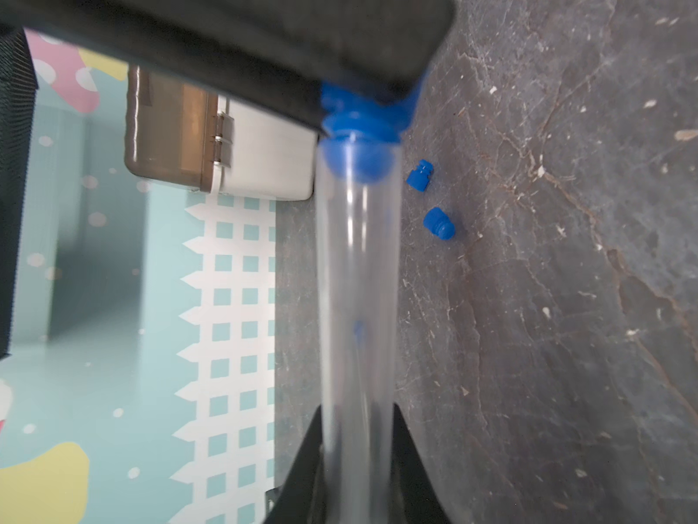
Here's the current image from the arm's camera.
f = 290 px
Question: nearer the camera? the spot at pixel <689, 157> or the spot at pixel <174, 291>
Answer: spot at pixel <689, 157>

Question: Roughly how far is the spot at pixel <189, 402> from the spot at pixel <174, 291> in the actual scene, in centimetres? Digits only.
Answer: 18.0

Question: In this picture, how far from the camera is the spot at pixel <141, 455>, in centimetres? Digits only.
Answer: 48.1

Question: Distance from the spot at pixel <694, 208> to the spot at pixel <193, 145>, in centimetres? Digits only.
Answer: 40.7

